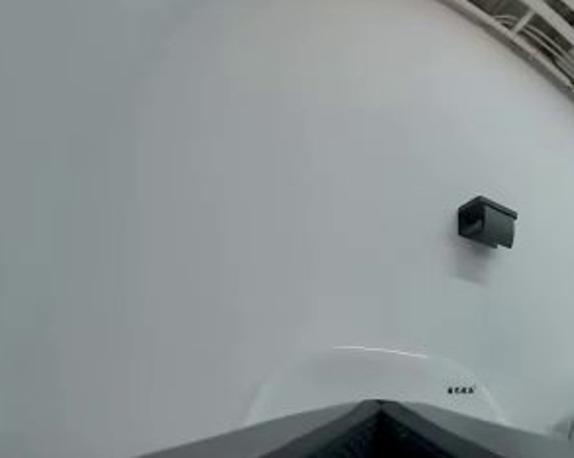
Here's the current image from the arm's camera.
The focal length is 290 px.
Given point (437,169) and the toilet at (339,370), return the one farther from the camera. point (437,169)
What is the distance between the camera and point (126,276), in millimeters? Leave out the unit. 646
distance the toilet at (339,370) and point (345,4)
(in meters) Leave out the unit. 1.461
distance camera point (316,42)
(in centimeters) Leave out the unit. 103.4
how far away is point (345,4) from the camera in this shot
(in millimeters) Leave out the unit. 1177
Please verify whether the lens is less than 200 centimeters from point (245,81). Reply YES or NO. YES
